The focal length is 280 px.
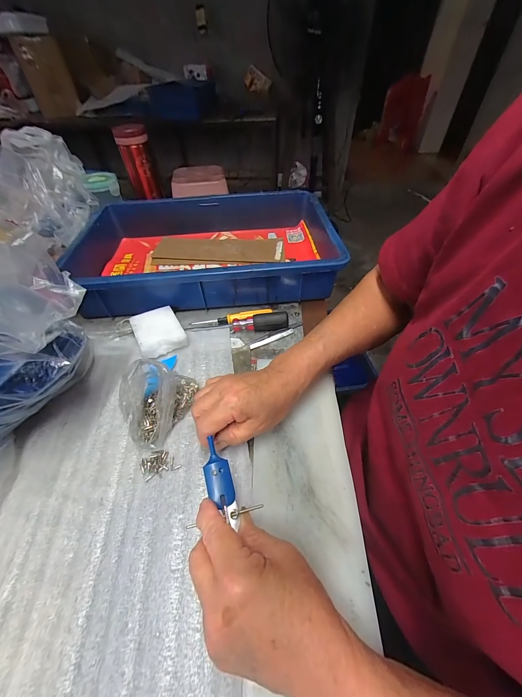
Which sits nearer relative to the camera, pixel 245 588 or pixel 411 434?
pixel 245 588

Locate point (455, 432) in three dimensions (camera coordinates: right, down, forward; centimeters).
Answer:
(12.1, 5.2, 17.2)

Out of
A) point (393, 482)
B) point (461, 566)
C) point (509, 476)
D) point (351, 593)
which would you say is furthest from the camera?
point (393, 482)

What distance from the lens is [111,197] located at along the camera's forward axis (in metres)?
0.57

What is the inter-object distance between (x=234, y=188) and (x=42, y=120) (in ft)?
4.50

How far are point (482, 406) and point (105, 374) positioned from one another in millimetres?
382

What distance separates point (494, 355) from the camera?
0.514ft

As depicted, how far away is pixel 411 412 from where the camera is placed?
210mm

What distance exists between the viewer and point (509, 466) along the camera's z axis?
142mm

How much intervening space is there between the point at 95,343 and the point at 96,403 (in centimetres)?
11.0

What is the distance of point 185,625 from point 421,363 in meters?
0.26

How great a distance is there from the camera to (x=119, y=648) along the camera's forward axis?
0.19 m

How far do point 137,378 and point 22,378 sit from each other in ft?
0.30

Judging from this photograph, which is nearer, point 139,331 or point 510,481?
point 510,481

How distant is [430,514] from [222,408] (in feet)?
0.57

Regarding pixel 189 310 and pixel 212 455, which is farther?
pixel 189 310

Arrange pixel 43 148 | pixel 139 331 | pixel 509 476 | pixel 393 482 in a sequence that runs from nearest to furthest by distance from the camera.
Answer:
pixel 509 476, pixel 393 482, pixel 139 331, pixel 43 148

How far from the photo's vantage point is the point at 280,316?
1.288 feet

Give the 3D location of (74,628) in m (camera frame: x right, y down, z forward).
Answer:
(-0.134, 0.202, 0.200)

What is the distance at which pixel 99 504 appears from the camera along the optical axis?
25.3 cm

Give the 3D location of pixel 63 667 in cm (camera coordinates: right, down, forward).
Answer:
(-13.3, 21.5, 18.7)

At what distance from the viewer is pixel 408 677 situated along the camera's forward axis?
15.3 cm

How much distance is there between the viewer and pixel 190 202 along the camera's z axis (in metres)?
0.57
